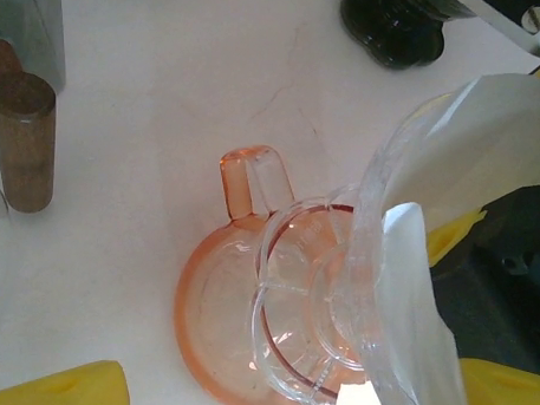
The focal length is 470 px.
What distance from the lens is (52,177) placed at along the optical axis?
19.8 cm

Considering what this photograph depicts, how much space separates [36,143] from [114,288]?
9.3 centimetres

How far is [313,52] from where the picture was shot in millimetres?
327

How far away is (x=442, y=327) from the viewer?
0.085 m

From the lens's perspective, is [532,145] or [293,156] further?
[293,156]

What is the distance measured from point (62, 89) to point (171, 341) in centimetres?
14.4

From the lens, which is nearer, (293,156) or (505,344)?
(505,344)

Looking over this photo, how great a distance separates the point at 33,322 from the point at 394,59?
289 millimetres

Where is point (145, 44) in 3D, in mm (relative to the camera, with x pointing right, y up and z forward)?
(-73, 93, 276)

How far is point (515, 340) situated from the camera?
4.24 inches

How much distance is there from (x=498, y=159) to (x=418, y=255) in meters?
0.058

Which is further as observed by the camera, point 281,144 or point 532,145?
point 281,144

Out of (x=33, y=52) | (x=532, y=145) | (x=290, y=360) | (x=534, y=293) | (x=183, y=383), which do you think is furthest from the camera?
(x=183, y=383)

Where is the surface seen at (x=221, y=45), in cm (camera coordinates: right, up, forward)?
(-3.1, 10.0, 29.8)

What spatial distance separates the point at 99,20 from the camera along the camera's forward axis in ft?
0.883

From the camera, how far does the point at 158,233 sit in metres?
0.248

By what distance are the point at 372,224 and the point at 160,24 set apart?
0.240 meters

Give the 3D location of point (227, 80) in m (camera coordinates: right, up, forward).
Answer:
(-0.026, 0.076, 0.292)

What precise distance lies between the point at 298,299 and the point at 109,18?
20.5 centimetres

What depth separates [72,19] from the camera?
0.263 m

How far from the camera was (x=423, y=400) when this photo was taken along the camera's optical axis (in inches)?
3.21

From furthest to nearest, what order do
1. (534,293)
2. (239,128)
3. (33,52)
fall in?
(239,128) > (33,52) > (534,293)

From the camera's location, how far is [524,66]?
0.422 metres
